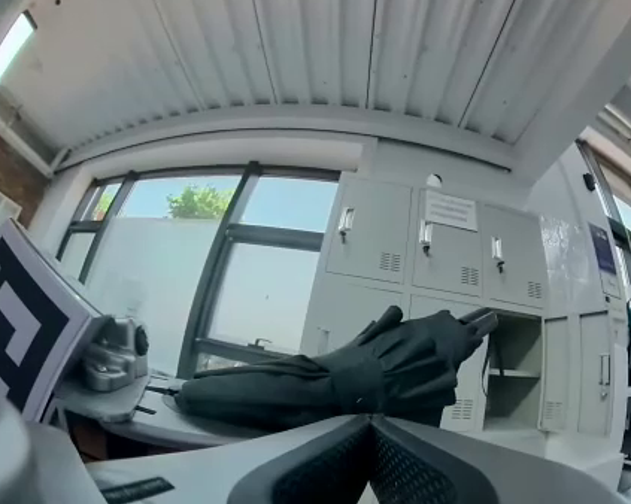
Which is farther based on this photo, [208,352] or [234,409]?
[208,352]

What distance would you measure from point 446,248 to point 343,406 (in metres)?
0.734

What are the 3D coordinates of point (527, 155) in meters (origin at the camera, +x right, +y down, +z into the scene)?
(1.453, -0.800, 1.169)

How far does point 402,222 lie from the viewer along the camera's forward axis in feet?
2.507

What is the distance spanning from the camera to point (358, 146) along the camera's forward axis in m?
1.587

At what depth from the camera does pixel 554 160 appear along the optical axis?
3.404 feet

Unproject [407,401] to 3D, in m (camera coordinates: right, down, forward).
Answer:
(0.059, 0.100, 0.120)

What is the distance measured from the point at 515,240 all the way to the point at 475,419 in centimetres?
68.8

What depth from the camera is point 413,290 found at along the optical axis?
2.129ft

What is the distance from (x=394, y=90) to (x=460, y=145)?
613 millimetres

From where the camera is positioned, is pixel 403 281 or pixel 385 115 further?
pixel 385 115

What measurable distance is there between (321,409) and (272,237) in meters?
1.518

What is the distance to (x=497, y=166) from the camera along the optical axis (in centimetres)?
139.9

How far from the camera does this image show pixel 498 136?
1365mm

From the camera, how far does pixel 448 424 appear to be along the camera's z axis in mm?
448

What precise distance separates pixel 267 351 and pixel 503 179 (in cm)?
205.6

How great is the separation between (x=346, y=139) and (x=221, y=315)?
1488 millimetres

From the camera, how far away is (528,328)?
620 mm

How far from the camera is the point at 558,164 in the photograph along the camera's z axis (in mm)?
1376

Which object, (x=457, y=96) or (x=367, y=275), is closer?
(x=367, y=275)

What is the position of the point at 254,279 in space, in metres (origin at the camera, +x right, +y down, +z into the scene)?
(-0.411, 0.176, 1.529)

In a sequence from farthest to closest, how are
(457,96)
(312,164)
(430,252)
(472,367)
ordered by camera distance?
(312,164) > (457,96) > (430,252) > (472,367)

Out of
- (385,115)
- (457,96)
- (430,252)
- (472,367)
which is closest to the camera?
(472,367)
